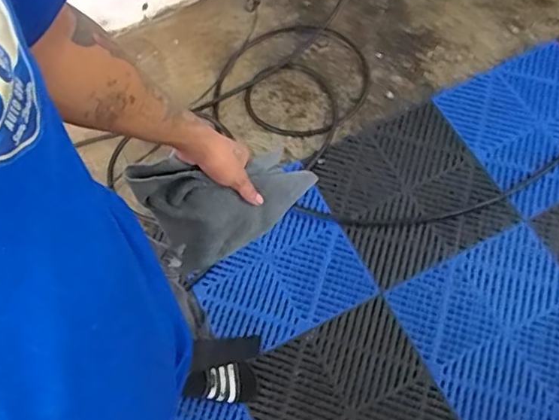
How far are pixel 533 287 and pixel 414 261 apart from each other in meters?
0.28

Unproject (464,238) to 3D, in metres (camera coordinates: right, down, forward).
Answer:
(0.452, 0.069, 1.422)

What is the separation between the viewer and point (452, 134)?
153.3cm

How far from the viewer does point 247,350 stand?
130.3cm

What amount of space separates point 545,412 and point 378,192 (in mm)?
607

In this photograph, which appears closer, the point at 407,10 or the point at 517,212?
the point at 517,212

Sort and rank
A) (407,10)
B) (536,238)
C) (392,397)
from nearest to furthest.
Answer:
1. (392,397)
2. (536,238)
3. (407,10)

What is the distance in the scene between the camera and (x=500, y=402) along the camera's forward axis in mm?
1264

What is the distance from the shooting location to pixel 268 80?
5.230 ft

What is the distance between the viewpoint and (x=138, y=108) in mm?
500

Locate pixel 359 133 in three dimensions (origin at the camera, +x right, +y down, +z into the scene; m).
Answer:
(0.214, -0.207, 1.532)

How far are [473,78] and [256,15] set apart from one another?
2.122 feet

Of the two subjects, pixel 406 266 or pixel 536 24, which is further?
pixel 536 24

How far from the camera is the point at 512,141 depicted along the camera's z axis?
1.54m

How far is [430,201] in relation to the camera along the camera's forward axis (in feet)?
4.79

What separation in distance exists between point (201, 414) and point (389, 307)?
497 millimetres

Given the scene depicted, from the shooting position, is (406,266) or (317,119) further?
(317,119)

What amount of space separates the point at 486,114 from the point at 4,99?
1519 millimetres

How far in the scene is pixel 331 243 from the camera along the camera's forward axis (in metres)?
1.39

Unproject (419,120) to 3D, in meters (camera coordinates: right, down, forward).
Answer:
(0.376, -0.244, 1.548)

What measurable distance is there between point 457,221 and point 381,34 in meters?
0.65

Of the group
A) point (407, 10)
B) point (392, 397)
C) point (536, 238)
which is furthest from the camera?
point (407, 10)

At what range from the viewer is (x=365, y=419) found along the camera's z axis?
1265 millimetres
